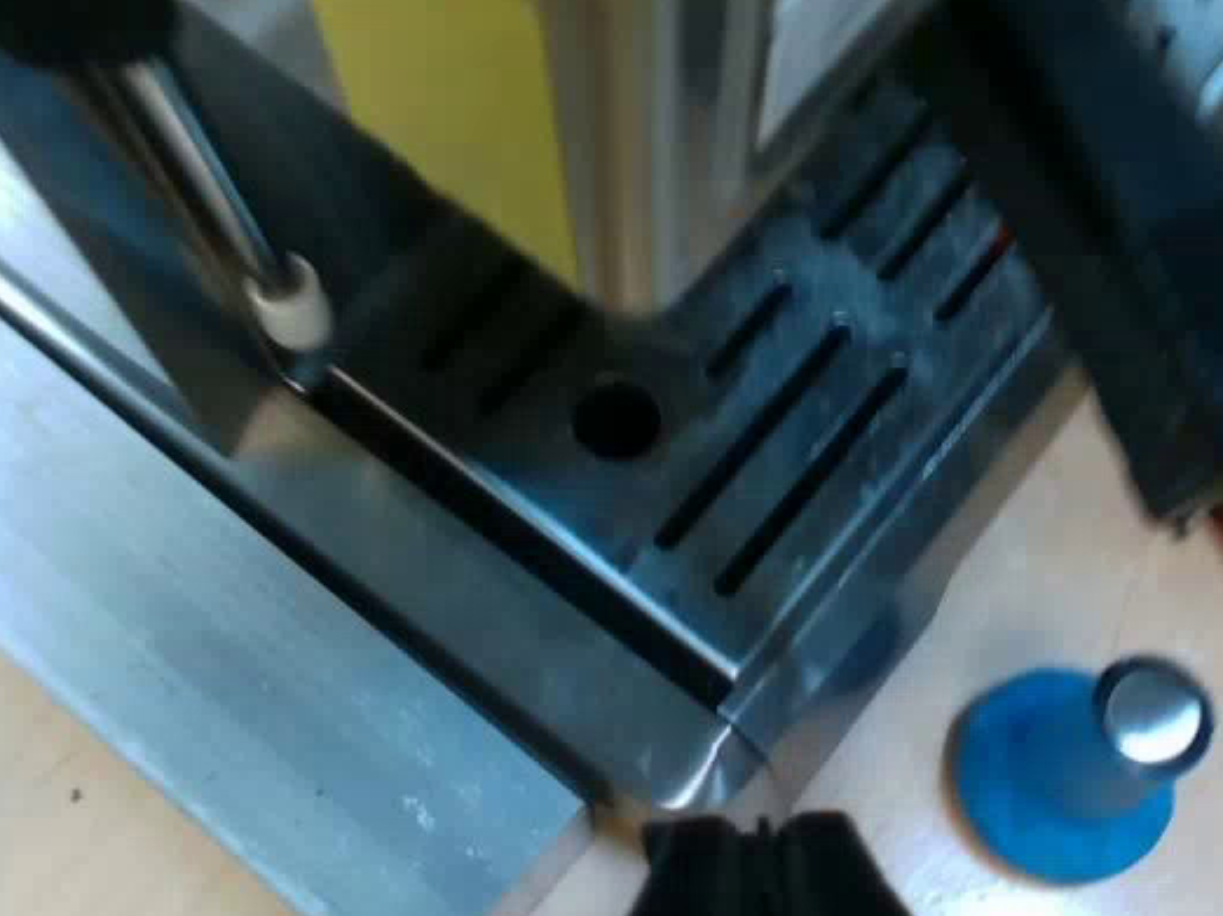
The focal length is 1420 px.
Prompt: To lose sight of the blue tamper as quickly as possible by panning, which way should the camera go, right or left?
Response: left

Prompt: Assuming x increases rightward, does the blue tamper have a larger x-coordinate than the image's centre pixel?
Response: yes

